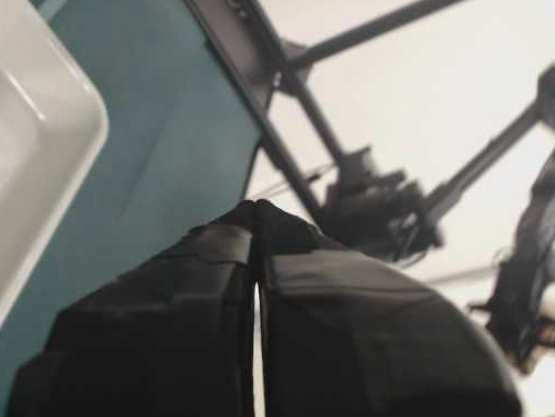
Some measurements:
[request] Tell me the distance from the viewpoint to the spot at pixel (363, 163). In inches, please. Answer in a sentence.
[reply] The range from the camera to the spot at pixel (363, 163) is 37.7 in.
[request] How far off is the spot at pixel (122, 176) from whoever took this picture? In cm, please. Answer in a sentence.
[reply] The estimated depth of the spot at pixel (122, 176) from the camera is 54.7 cm.
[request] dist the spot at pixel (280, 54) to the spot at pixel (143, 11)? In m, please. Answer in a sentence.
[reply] The direct distance between the spot at pixel (280, 54) and the spot at pixel (143, 11) works out to 0.292 m.
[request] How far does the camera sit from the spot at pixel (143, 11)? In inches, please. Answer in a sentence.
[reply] The spot at pixel (143, 11) lies at roughly 25.1 in from the camera.
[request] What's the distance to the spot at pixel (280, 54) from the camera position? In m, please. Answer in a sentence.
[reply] The distance from the camera to the spot at pixel (280, 54) is 0.900 m.
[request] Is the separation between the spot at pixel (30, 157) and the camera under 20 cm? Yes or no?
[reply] no
